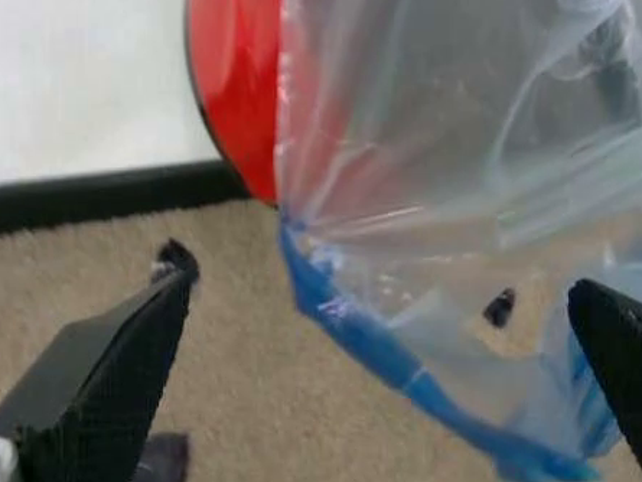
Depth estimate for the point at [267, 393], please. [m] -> About 0.47 m from the camera.
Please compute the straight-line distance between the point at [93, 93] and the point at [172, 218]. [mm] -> Roughly 138 mm.
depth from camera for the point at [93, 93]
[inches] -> The camera is 18 in from the point at [93, 93].
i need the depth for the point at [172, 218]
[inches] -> The depth is 22 in.
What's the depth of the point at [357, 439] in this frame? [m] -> It's roughly 0.47 m from the lens.
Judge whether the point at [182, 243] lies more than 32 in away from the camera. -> No
